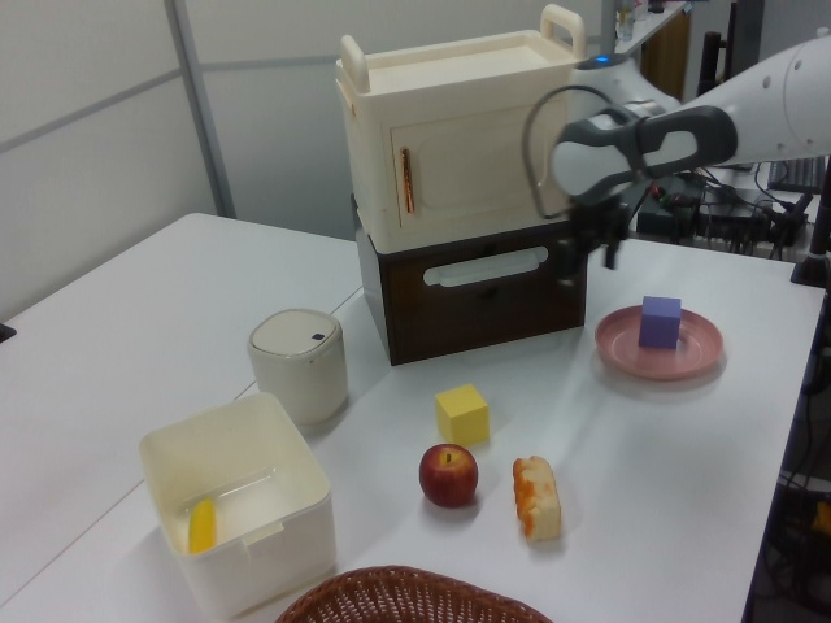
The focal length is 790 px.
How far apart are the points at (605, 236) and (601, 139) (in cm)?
29.8
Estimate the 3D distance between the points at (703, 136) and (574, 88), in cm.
26.1
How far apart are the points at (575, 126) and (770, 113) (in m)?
0.238
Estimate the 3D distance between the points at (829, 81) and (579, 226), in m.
0.466
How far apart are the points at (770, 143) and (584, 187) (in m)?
0.225
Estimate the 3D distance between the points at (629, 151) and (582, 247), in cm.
29.4
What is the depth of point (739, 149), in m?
0.786
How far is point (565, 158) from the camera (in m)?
0.942
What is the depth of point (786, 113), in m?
0.734
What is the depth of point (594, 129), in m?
0.919
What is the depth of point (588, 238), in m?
1.146
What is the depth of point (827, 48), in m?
0.703
